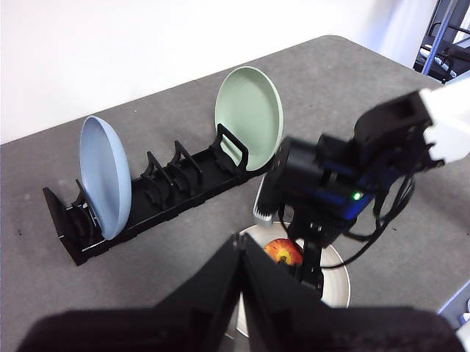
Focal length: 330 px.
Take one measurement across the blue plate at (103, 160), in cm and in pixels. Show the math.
Real size ~ 18.4 cm
Edges: (93, 116), (117, 234)
Apparent size = sqrt((117 - 93)**2 + (234 - 116)**2) = 120 px
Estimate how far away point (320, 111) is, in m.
0.832
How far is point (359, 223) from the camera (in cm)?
59.8
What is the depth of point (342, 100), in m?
0.868
